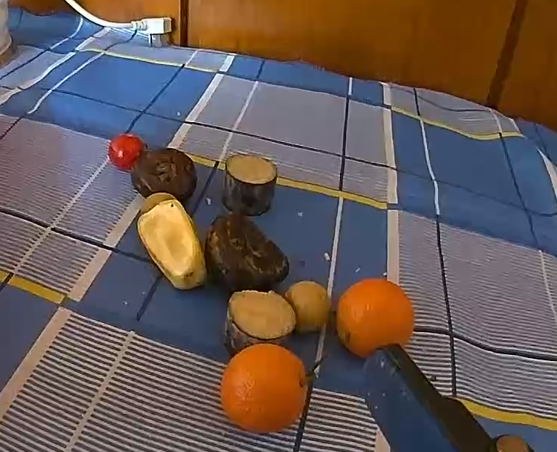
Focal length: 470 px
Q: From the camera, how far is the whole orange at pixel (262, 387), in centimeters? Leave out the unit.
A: 18.2
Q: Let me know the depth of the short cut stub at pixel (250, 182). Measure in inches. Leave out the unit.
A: 11.6
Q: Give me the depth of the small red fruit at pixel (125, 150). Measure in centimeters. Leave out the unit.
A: 30.8
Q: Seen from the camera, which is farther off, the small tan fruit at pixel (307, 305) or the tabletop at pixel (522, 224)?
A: tabletop
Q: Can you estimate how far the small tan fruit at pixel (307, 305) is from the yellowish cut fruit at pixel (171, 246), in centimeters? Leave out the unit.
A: 7.7
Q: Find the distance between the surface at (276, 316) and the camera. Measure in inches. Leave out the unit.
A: 8.7
